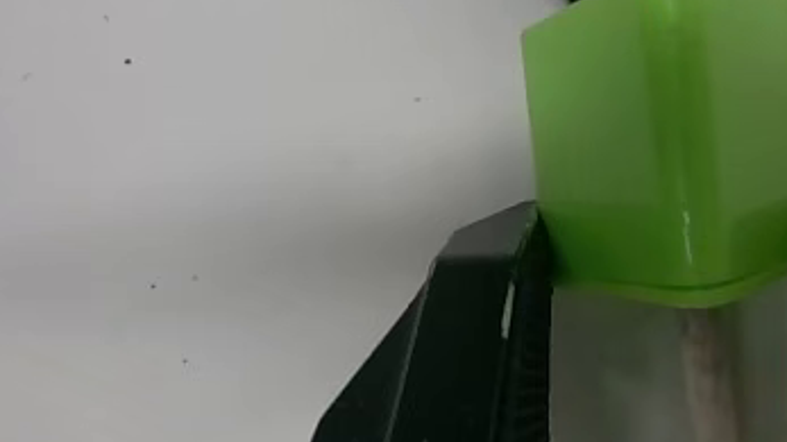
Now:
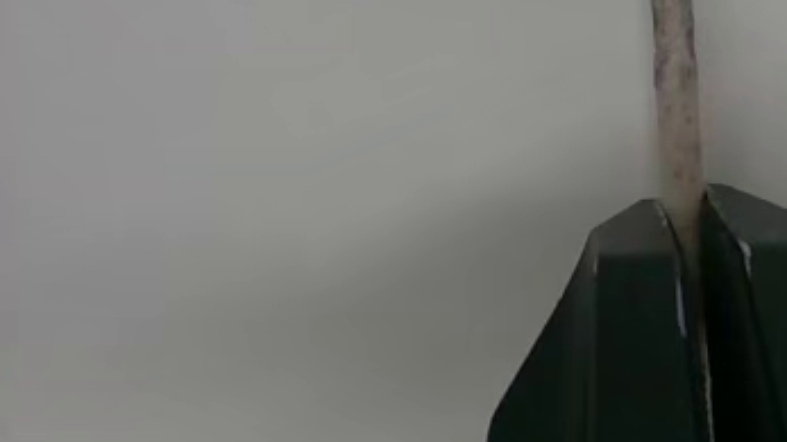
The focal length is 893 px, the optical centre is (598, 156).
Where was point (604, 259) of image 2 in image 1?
on the gripper
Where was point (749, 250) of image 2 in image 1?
on the gripper
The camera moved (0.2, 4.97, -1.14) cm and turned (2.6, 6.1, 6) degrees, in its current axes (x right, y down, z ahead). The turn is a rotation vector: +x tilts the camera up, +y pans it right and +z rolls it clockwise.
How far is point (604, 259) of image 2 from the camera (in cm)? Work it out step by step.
Same point in image 1: it moves with the camera, so can't triangulate
Depth ≈ 7.4 cm
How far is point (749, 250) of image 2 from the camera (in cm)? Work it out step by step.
Same point in image 1: it moves with the camera, so can't triangulate
Depth ≈ 7.5 cm
